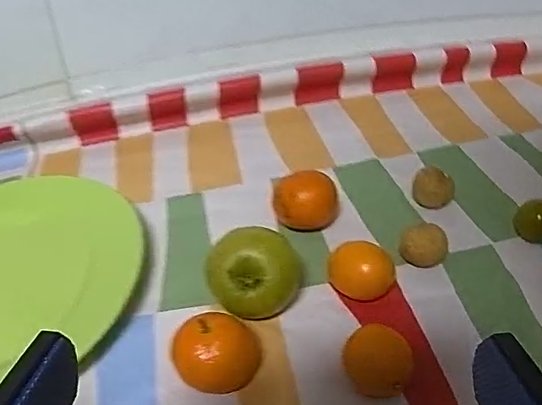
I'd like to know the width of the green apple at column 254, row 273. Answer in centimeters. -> About 4.7 cm.
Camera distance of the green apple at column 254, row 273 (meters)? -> About 0.260 m.
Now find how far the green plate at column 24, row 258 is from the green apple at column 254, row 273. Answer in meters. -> About 0.177 m.
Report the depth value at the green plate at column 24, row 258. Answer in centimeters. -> About 32.9 cm.
